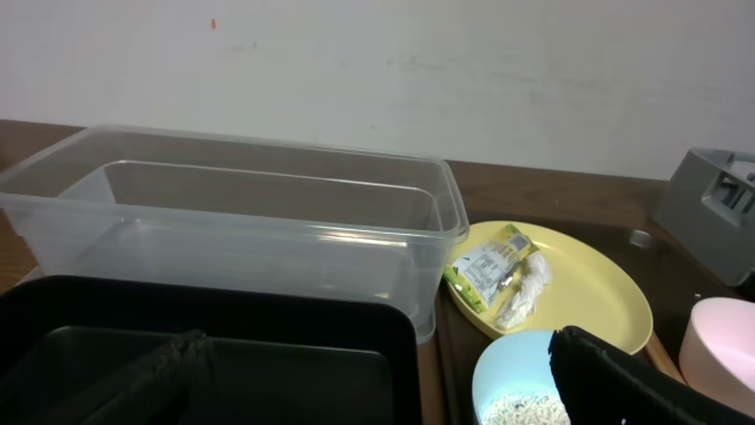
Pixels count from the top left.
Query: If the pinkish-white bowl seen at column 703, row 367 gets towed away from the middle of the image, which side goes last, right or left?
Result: left
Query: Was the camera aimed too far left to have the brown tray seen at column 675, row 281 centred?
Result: yes
